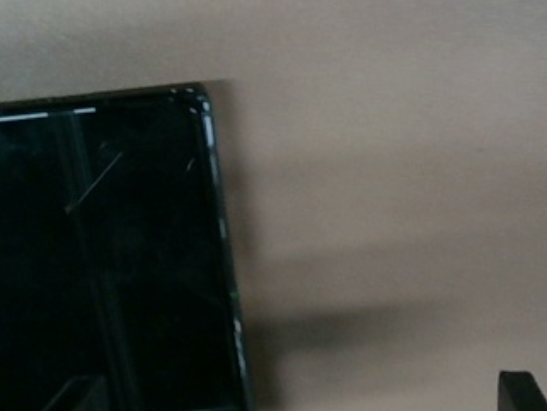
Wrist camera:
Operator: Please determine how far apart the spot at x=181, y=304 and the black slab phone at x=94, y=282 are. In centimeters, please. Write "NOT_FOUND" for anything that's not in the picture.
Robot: 2.2
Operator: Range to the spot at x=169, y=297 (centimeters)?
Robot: 17.7
